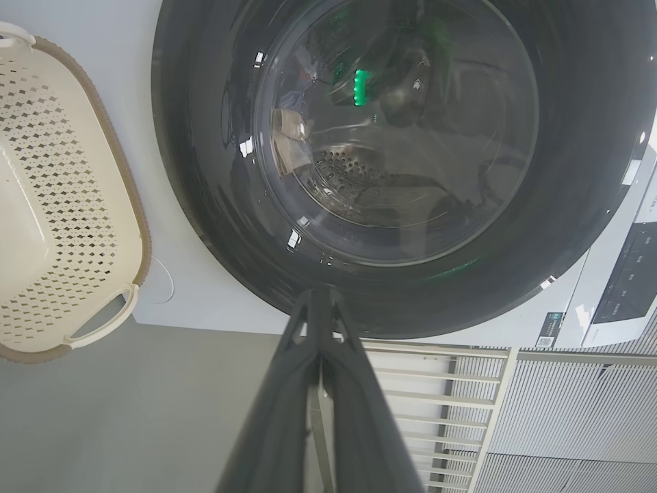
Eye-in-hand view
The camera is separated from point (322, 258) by 41.3cm.
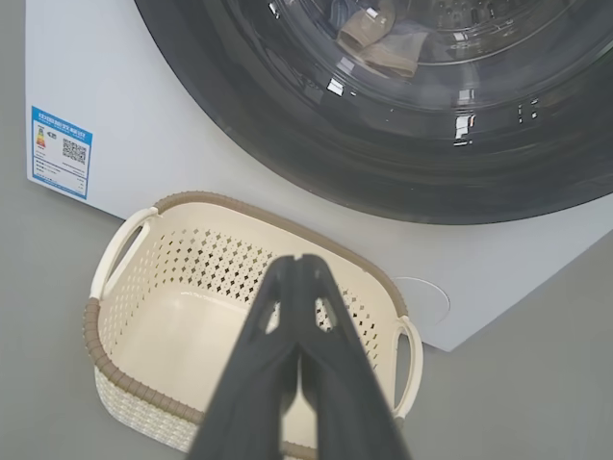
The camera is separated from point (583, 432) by 66.0cm.
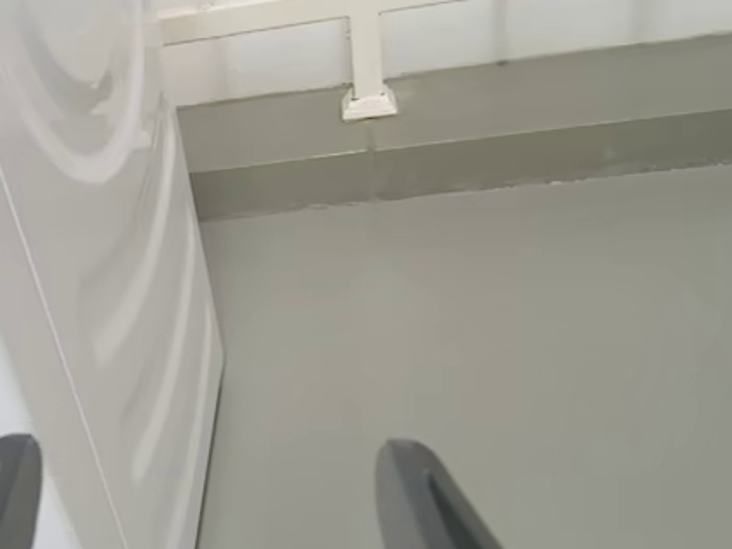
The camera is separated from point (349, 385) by 80.4cm.
